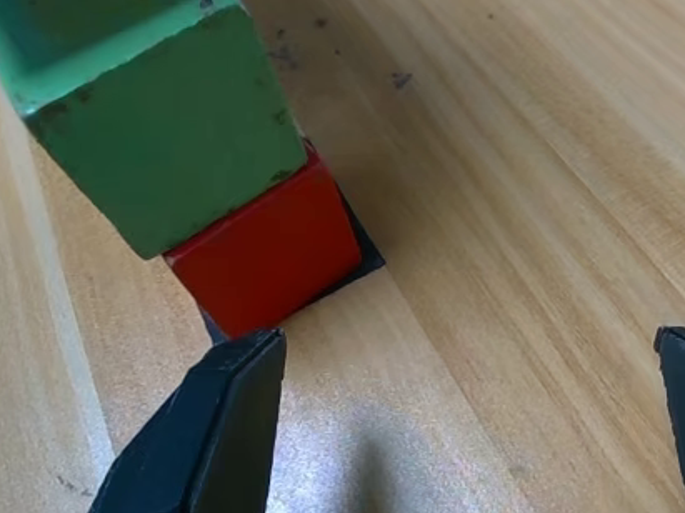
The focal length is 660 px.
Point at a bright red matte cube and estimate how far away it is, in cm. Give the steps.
Pixel: (270, 252)
Edges: (204, 308), (342, 196)
Size in pixels = sqrt((342 - 204)^2 + (308 - 196)^2) = 178 px
Real size ≈ 4.1 cm
Depth = focal length * real size / size in pixels = 660 * 4.1 / 178 = 15.2 cm
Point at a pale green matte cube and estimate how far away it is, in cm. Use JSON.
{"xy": [170, 145], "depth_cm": 12.0}
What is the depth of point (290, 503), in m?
0.145
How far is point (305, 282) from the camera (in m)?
0.166
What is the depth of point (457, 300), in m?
0.166
